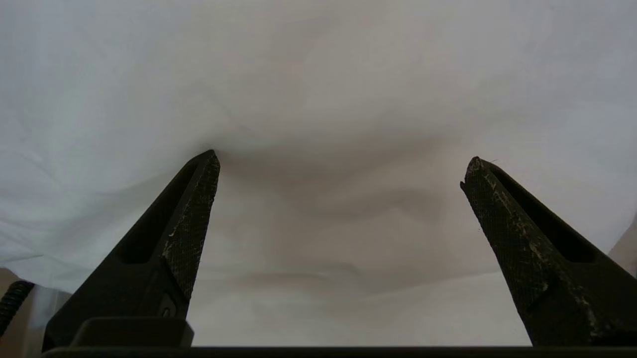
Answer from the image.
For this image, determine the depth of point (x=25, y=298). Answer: About 0.467 metres.
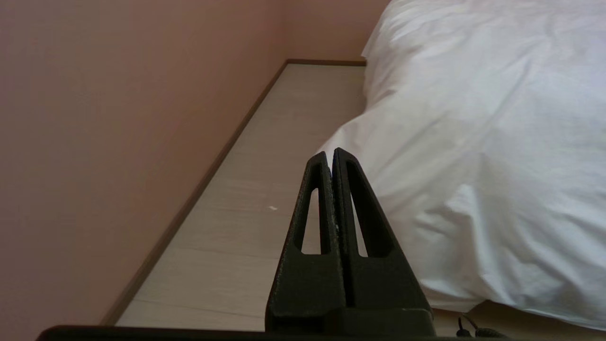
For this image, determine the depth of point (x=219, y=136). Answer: About 1.435 metres.
